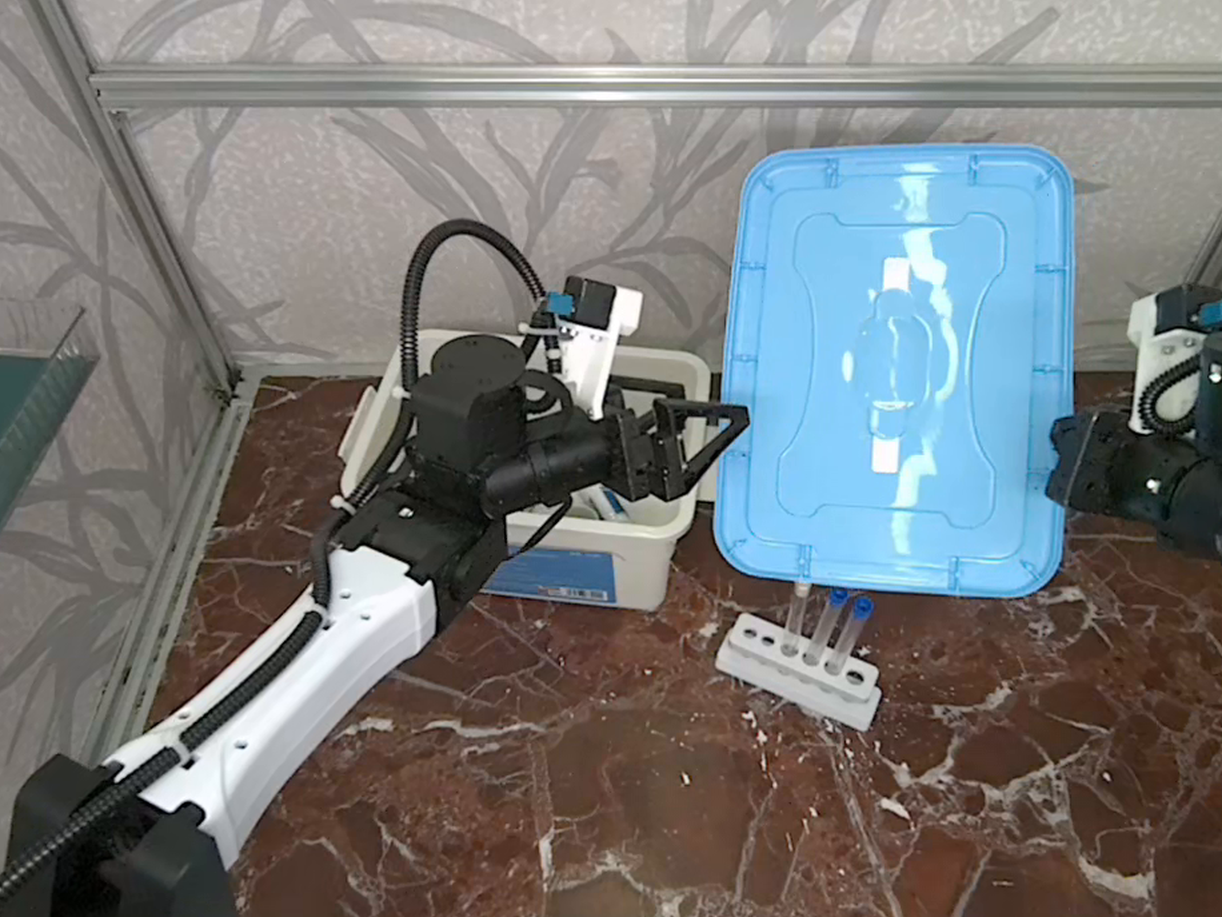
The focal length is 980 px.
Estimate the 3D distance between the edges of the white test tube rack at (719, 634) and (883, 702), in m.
0.165
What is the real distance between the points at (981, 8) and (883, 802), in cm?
75.3
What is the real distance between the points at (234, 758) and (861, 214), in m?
0.580
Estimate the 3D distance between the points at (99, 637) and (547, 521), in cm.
60.7
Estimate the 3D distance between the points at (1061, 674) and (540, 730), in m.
0.522
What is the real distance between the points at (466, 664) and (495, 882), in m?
0.218
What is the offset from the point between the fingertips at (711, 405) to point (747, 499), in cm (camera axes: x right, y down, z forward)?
2.9, 7.1, 1.8
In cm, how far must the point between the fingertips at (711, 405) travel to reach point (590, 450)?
11.4
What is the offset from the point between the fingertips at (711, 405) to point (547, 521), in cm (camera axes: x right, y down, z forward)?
-12.1, 8.5, -1.7
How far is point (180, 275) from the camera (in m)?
1.136
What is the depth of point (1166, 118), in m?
1.034
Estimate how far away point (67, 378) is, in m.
0.760
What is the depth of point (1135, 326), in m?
0.622
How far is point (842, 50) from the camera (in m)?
0.972
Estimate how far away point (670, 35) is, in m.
0.958
